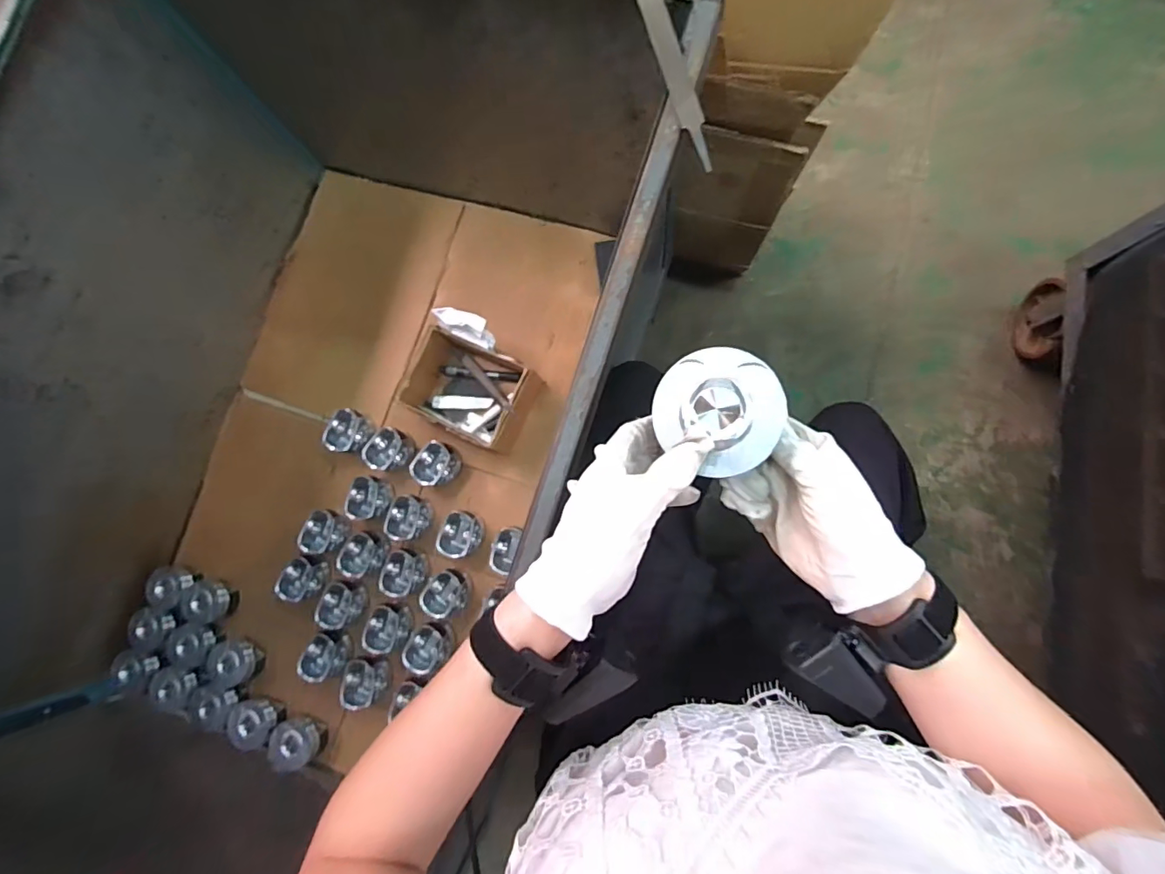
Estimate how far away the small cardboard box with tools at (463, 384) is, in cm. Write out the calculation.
Endpoints: (411, 367), (526, 419)
True span ≈ 22.5 cm
Span in the image = √((526 − 411)² + (419 − 367)²) = 126 px
Focal length ≈ 510 px
Depth = focal length × true span / span in the image = 510 × 22.5 / 126 = 91.1 cm
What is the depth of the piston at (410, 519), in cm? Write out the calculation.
Endpoints: (384, 518), (432, 518)
True span ≈ 8.7 cm
Span in the image = 432 − 384 = 48 px
Depth = focal length × true span / span in the image = 510 × 8.7 / 48 = 92.4 cm
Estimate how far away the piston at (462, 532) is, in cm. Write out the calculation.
Endpoints: (437, 535), (484, 535)
True span ≈ 8.3 cm
Span in the image = 484 − 437 = 47 px
Depth = focal length × true span / span in the image = 510 × 8.3 / 47 = 90.1 cm
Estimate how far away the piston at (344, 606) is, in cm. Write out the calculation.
Endpoints: (316, 606), (367, 605)
True span ≈ 9.1 cm
Span in the image = √((367 − 316)² + (606 − 605)²) = 51 px
Depth = focal length × true span / span in the image = 510 × 9.1 / 51 = 91.0 cm
